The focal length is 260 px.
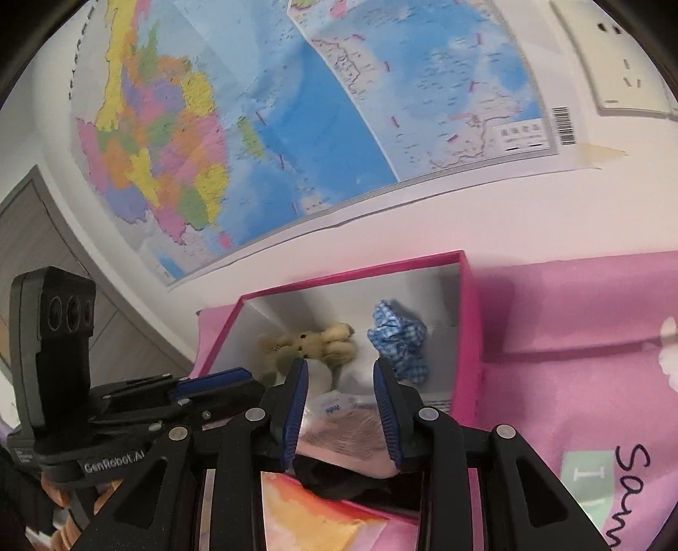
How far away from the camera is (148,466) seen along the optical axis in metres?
0.046

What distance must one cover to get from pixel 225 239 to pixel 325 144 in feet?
0.749

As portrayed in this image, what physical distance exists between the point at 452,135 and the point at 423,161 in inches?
1.25

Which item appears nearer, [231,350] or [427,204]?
[427,204]

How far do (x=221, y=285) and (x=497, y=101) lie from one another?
0.507 meters

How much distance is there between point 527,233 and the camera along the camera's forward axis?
170 mm

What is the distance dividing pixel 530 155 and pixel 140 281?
1175mm

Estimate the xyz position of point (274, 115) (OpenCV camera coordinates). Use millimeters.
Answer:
(-57, -158, 179)

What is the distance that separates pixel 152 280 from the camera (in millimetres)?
702

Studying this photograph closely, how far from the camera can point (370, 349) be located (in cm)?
28.1

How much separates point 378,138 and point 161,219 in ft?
1.387

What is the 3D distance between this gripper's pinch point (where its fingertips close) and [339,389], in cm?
15.0

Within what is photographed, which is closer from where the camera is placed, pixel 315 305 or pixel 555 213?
pixel 555 213

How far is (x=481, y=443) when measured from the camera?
0.064 m

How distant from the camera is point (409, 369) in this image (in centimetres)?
20.8

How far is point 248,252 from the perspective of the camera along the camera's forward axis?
13.90 inches

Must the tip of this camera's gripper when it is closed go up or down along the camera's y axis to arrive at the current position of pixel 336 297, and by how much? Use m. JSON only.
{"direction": "up", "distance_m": 0.038}

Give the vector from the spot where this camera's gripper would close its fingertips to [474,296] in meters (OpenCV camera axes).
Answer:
(0.098, -0.038, 0.047)

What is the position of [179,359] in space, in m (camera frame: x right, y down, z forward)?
(-0.936, 0.352, 1.276)

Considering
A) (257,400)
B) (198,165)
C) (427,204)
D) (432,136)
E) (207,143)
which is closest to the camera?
(257,400)

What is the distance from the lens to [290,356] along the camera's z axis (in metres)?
0.235

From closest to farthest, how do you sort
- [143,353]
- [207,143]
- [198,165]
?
[207,143] → [198,165] → [143,353]

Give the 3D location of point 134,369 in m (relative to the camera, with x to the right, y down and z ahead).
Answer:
(-1.123, 0.386, 1.056)

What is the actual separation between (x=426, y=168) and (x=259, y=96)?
0.155 meters

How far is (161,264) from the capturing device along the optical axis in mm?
552

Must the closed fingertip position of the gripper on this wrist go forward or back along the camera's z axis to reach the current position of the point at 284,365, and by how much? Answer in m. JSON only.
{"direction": "forward", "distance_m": 0.108}
